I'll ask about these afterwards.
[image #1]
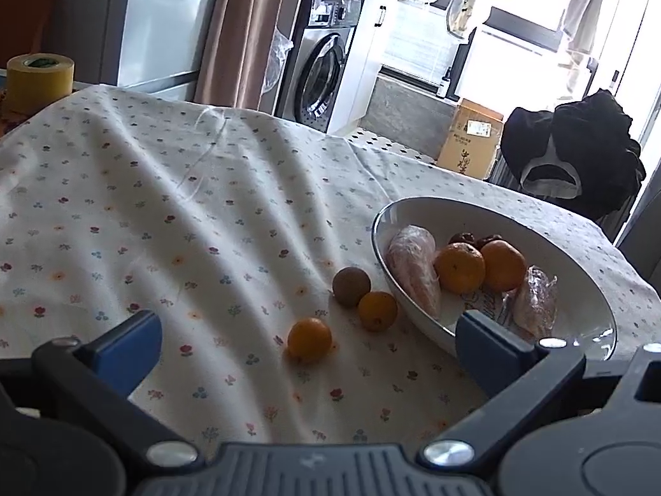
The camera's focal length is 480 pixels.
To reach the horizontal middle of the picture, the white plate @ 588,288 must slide left.
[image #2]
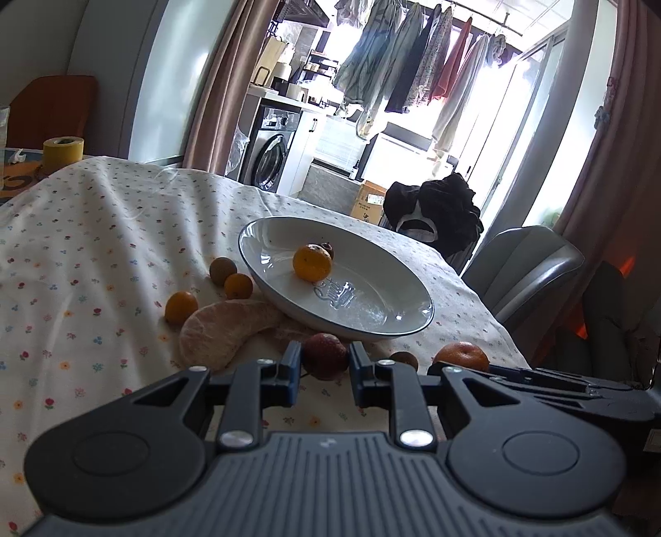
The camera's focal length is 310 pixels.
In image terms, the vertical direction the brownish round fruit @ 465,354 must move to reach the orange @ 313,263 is up.
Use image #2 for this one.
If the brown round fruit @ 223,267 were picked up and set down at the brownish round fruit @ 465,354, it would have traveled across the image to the right.
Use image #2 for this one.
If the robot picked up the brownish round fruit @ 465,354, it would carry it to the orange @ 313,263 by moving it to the left in the frame.
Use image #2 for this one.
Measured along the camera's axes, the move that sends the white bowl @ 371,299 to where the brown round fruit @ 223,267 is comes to 14.2 cm left, 3.3 cm up and 6.6 cm back.
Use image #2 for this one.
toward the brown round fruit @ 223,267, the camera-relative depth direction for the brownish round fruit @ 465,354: farther
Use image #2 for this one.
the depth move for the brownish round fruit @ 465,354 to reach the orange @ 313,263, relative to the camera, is farther
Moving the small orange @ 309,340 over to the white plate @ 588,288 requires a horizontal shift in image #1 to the right.
